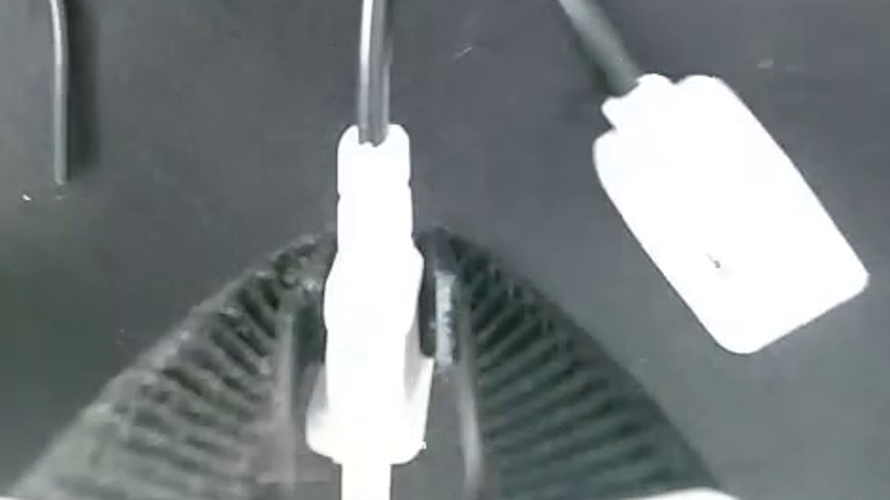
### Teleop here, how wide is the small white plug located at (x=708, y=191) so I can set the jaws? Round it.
3 centimeters

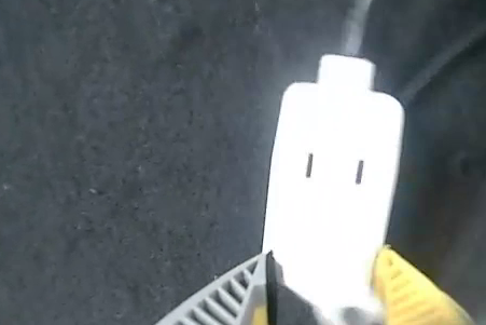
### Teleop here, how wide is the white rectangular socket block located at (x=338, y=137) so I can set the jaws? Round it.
3 centimeters

